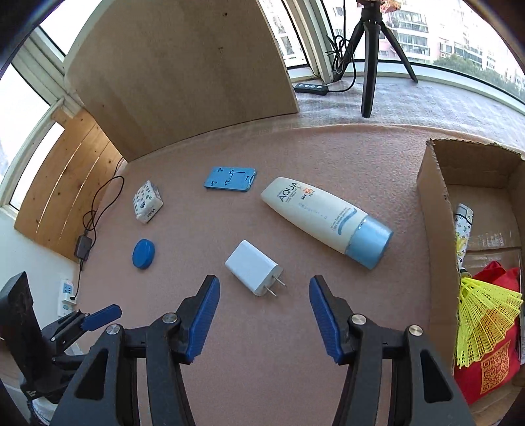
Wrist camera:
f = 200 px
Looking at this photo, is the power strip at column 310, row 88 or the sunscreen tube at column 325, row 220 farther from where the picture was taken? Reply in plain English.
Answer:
From the camera's viewpoint, the farther of the power strip at column 310, row 88 and the sunscreen tube at column 325, row 220 is the power strip.
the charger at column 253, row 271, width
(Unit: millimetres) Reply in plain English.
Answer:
The width of the charger at column 253, row 271 is 35 mm.
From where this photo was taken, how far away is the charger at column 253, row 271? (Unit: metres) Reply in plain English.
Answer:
The z-distance from the camera to the charger at column 253, row 271 is 0.184 m.
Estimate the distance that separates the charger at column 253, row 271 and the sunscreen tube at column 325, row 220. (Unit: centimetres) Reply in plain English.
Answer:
Going straight from the charger at column 253, row 271 to the sunscreen tube at column 325, row 220 covers 8.0 cm.
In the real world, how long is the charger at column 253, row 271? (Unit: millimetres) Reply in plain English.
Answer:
Physically, the charger at column 253, row 271 is about 51 mm in length.
